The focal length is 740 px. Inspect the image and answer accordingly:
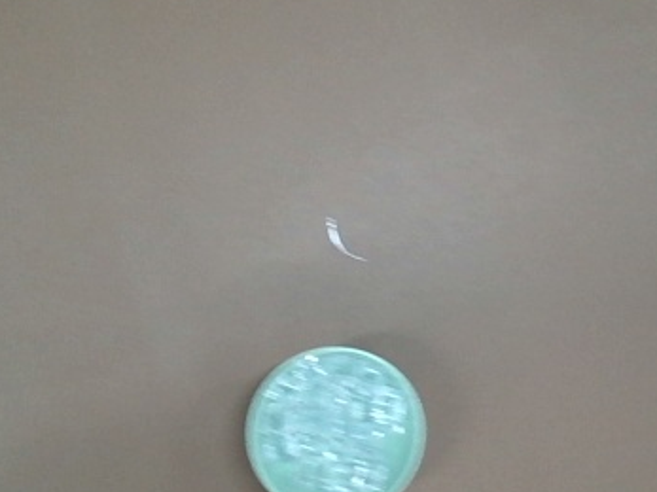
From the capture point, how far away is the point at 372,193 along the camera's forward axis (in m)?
0.63

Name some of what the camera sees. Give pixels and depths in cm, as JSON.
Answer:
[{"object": "bowl", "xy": [336, 432], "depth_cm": 58.4}]

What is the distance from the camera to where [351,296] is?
0.62 metres

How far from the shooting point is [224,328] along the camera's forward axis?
61.9 cm

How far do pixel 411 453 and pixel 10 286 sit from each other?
1.136 feet

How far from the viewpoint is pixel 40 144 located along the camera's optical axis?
0.62 metres

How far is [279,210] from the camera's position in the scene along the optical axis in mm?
627

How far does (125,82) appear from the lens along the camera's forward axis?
62.9cm

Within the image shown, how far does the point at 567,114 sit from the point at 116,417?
46.4 cm

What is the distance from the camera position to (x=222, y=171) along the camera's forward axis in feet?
2.06

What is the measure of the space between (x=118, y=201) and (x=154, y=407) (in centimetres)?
17.0

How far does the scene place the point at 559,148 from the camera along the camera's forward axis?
643 millimetres

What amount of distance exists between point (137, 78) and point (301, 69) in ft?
0.44

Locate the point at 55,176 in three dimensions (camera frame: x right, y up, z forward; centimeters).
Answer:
(-21.6, 5.4, 62.1)

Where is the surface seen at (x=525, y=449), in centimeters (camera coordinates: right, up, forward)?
(17.4, -18.0, 62.3)
